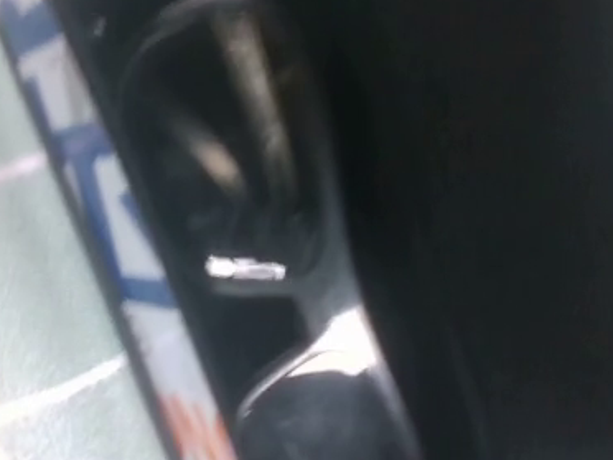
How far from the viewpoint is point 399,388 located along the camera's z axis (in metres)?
0.234

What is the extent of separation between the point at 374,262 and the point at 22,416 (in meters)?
0.085

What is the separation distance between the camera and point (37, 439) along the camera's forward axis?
218 millimetres

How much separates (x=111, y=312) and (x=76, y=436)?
0.093 ft

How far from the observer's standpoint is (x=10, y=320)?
0.214 meters

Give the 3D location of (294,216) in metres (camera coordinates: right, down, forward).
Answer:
(-0.003, -0.003, 0.214)

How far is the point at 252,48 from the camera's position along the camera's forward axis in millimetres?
205

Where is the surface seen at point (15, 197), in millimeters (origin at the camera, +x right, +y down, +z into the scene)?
(-62, -7, 214)

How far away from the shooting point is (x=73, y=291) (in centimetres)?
22.1

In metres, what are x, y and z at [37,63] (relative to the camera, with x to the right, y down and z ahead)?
(-0.056, -0.034, 0.208)

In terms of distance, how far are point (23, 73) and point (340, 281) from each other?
0.268 ft

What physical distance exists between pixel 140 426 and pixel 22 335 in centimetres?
3.5

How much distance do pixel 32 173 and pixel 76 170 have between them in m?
0.011

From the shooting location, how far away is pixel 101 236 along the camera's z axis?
0.215 metres

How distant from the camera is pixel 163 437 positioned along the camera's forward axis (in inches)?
9.13

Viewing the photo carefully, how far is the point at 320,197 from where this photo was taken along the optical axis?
0.216 meters

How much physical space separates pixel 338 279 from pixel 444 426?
0.045m

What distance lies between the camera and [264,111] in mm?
207
